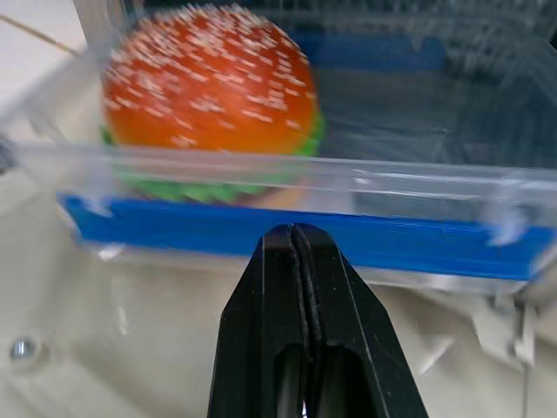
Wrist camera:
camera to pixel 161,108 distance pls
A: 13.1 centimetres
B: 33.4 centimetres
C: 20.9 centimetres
A
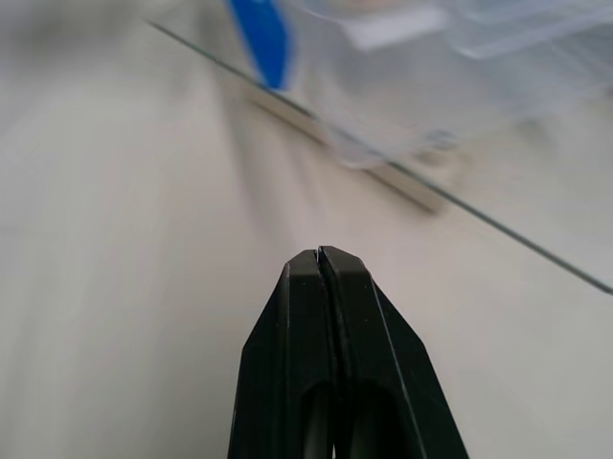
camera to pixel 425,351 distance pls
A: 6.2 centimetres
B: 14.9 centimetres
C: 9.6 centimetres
A
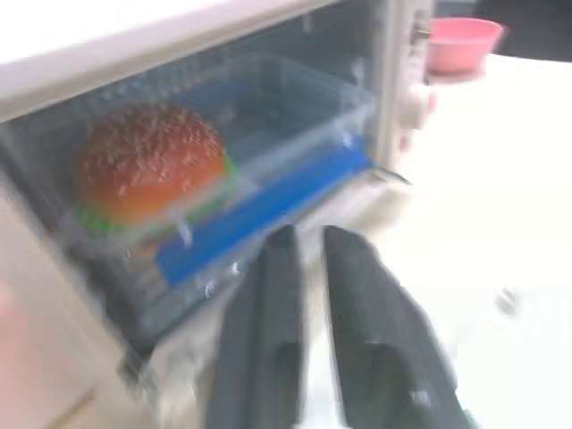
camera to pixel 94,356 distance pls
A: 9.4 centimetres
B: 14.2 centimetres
B
